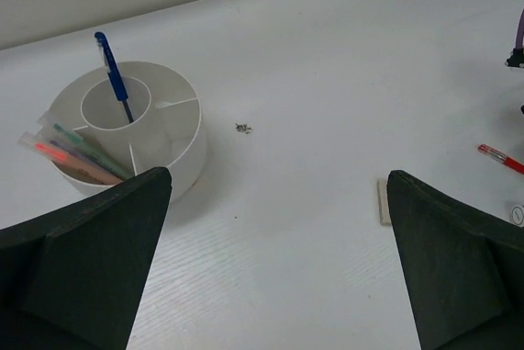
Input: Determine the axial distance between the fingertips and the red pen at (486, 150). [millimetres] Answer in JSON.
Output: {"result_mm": 205}
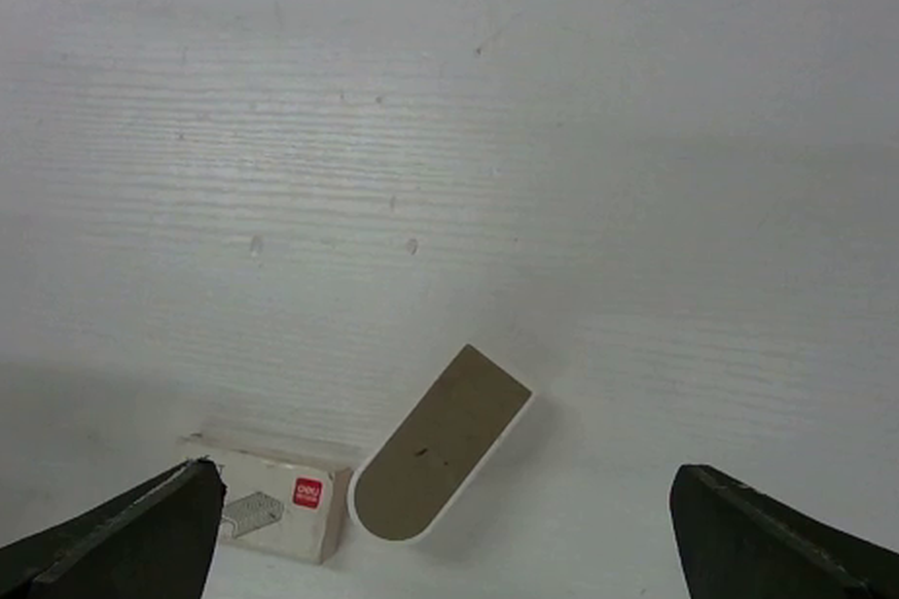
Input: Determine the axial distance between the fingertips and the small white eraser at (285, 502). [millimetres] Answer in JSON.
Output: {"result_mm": 42}
